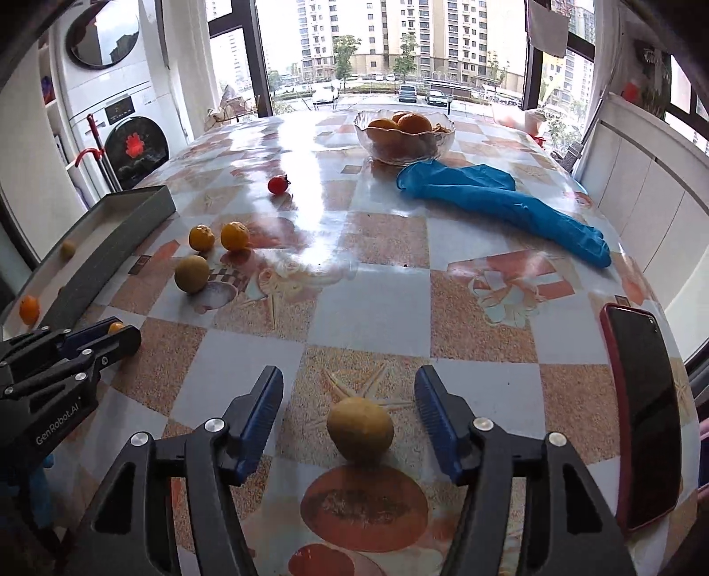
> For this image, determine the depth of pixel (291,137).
About 39.4cm.
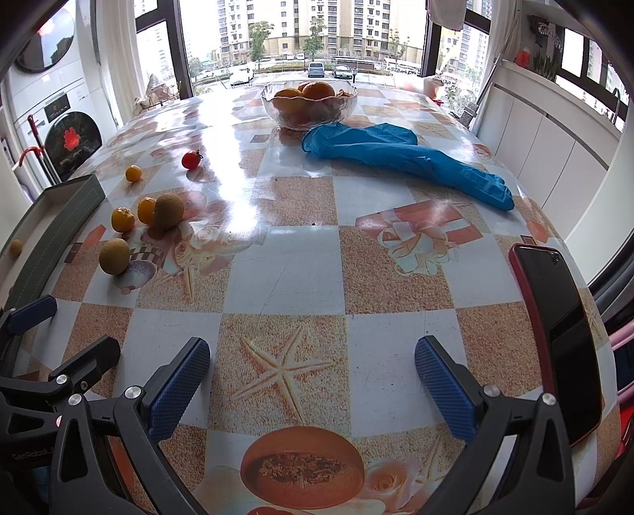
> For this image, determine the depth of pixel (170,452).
About 7.8cm.
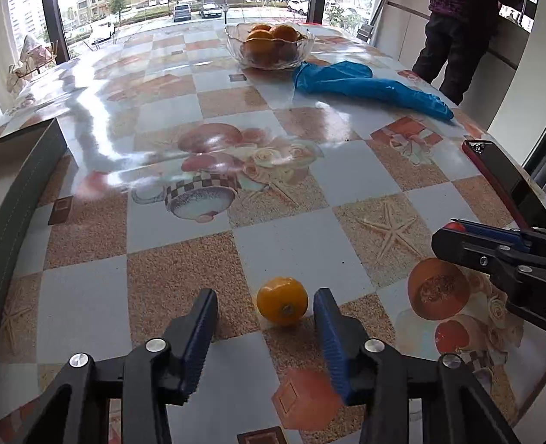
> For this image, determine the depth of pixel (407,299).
About 13.5cm.
